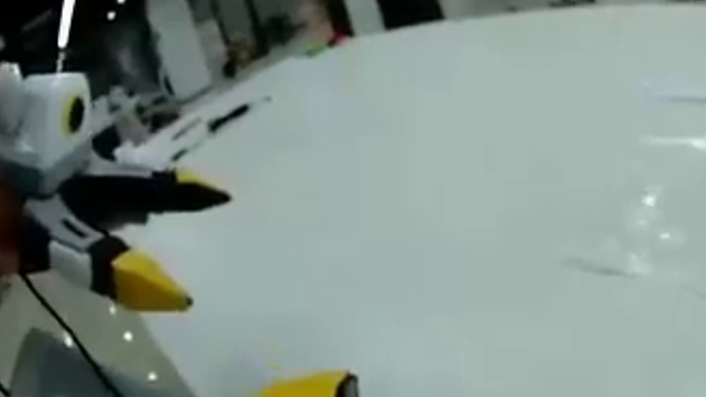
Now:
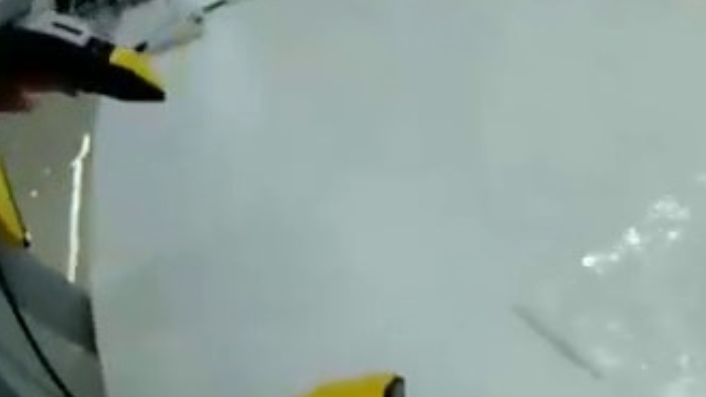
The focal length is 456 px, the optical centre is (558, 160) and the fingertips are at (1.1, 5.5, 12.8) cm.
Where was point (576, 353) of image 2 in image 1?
[616, 275]
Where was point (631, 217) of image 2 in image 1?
[608, 185]
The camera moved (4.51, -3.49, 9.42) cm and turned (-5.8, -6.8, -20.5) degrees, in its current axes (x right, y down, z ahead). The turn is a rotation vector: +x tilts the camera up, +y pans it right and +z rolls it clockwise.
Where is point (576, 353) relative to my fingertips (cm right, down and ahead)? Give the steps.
In image 1: (616, 275)
Lens distortion: too large to triangulate
Estimated depth: about 23.2 cm
Right of the camera: about 1.0 cm
Down from the camera: about 10.4 cm
From the fingertips = (right, down, depth) - fingertips = (1.0, 10.4, 23.2) - (1.1, 5.5, 12.8) = (-0.1, 4.9, 10.4) cm
If I closed now, would that point be between the fingertips? no
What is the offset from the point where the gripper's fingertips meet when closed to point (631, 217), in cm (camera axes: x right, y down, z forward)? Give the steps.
In image 1: (608, 185)
Lens distortion: small
With the camera's turn undone = (608, 185) rotated by (5.8, 6.8, 20.5) degrees = (658, 166)
Disparity in y = 166 - 217 = -51 px
Pixels from centre = 166 - 160 = 6 px
Depth = (focal length * move down - pixels from centre * move ahead) / disparity = (456 * (-3.49) - 6 * 9.42) / (-51) = (-1591.44 - 56.52) / (-51) = -1647.96 / (-51) = 32.3 cm
Right of the camera = (x - centre x) * depth / focal length = (631 - 558) * 32.3 / 456 = 5.2 cm
Down from the camera = (y - centre y) * depth / focal length = (217 - 160) * 32.3 / 456 = 4.0 cm
From the fingertips = (right, down, depth) - fingertips = (5.2, 4.0, 32.3) - (1.1, 5.5, 12.8) = (4.1, -1.5, 19.5) cm
If I closed now, would that point be between the fingertips? no
